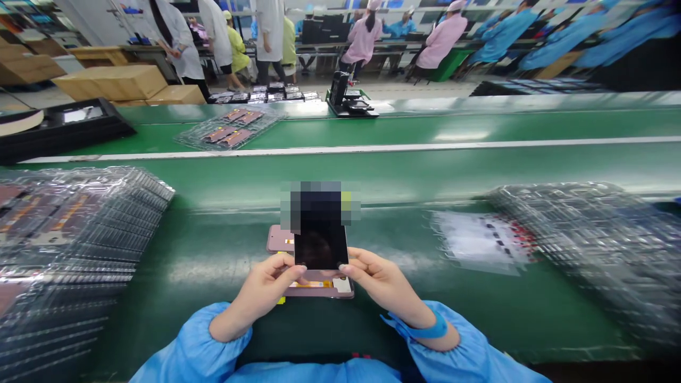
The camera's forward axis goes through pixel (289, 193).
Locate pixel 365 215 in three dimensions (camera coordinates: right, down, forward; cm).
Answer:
(19.1, 7.4, 42.1)

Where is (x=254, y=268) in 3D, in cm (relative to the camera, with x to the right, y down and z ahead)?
(-4.9, 14.1, 23.5)

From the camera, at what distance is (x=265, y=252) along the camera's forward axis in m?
0.358

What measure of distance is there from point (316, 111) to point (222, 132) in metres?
0.490

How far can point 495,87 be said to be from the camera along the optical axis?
1.775 m

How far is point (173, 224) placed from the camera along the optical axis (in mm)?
402

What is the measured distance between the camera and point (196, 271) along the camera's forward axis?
1.097 ft

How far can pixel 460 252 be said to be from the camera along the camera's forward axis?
1.162 feet

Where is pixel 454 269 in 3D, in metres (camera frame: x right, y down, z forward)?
(0.326, 0.202, 0.330)

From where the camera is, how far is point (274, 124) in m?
0.767

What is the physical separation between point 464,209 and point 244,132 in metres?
0.796

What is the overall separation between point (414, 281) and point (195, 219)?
1.634 feet

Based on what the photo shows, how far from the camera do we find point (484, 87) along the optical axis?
180.5 centimetres

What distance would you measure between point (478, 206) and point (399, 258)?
1.015 ft

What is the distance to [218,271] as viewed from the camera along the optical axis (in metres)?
0.333

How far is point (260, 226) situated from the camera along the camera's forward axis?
392mm

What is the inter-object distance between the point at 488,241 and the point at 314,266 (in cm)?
42.3
